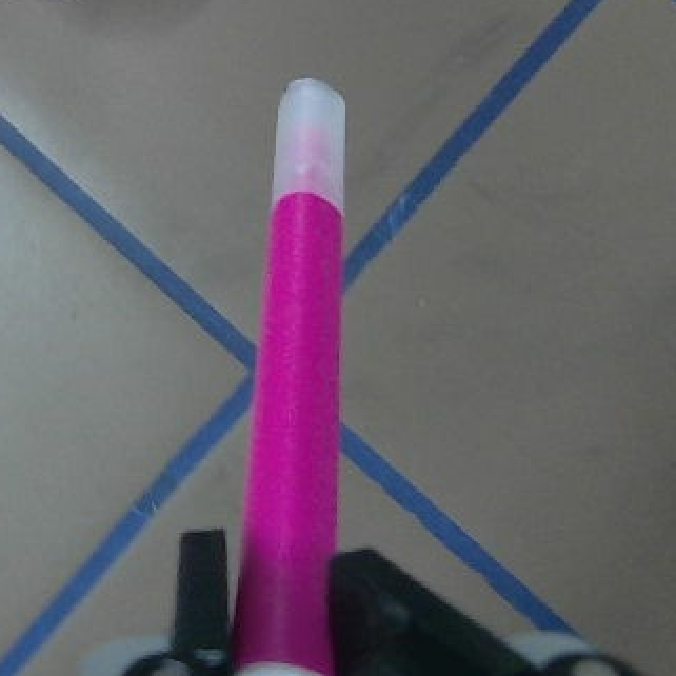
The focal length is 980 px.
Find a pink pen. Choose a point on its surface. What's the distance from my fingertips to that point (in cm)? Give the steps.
Where the fingertips would meet: pixel (286, 592), depth ≈ 16.0 cm
Pink pen: pixel (283, 649), depth ≈ 13.8 cm
Ahead = object depth - fingertip depth = 13.8 - 16.0 = -2.2 cm
Right of the fingertips ≈ -0.2 cm
Down from the fingertips ≈ 0.0 cm
Distance = √(ahead² + right² + down²) = √((-2.2)² + (-0.2)² + 0.0²) = 2.2 cm
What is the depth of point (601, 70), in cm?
42.2
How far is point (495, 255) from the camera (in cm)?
42.2
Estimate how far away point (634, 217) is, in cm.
41.4
